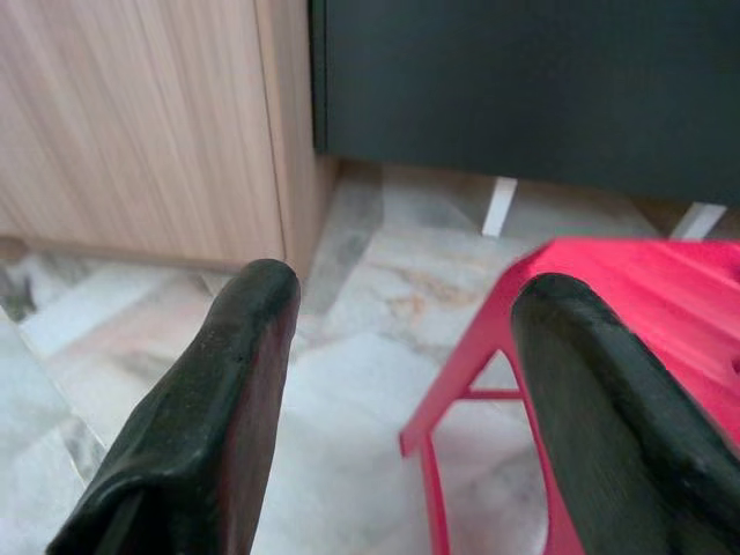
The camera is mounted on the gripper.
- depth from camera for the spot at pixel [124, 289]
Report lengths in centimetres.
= 88.6
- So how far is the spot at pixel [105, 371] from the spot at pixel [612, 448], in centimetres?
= 86.3
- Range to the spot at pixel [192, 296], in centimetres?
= 88.6
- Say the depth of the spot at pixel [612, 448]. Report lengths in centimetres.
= 6.6
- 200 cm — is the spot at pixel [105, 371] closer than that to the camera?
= Yes
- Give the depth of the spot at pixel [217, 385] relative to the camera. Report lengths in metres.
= 0.062
